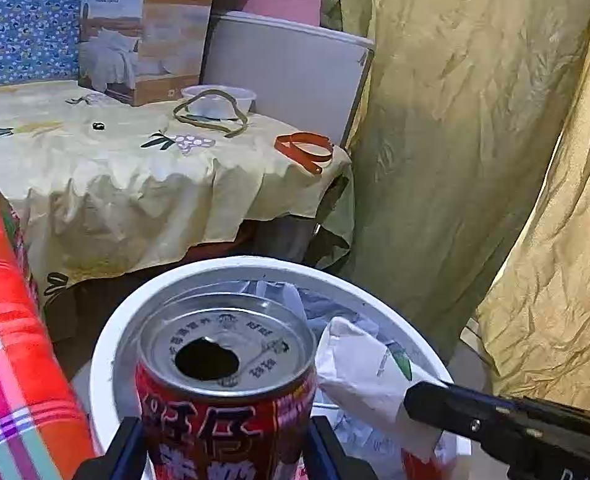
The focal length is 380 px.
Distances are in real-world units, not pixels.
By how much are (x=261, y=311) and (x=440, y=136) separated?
912 mm

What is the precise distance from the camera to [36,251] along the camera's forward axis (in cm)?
47.9

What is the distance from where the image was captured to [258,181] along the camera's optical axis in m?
0.801

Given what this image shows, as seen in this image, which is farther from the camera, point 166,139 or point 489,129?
point 489,129

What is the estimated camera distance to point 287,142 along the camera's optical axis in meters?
0.948

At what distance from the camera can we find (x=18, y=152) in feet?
1.855

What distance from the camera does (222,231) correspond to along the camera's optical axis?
0.794m

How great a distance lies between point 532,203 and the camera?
84.4 cm

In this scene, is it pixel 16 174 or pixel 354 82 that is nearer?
pixel 16 174

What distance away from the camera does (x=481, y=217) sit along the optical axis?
869 millimetres

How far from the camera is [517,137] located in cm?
76.0

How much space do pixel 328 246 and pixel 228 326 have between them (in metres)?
1.052

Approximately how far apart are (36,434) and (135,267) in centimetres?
54.9

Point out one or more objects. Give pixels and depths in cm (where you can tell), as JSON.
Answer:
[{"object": "yellow-covered table", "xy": [104, 173], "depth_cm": 56.9}, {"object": "red drink can", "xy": [224, 427], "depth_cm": 7.7}, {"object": "curtain", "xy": [506, 117], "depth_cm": 77.1}, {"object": "carton", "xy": [141, 36], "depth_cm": 100.1}, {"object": "white trash bin", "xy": [129, 327]}]

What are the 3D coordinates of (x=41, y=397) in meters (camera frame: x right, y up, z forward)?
(-0.123, -0.072, 0.144)

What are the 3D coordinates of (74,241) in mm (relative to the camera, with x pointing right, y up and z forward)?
(-347, 11, 537)

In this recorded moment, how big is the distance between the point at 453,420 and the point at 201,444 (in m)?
0.112

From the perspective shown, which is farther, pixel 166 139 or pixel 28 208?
pixel 166 139
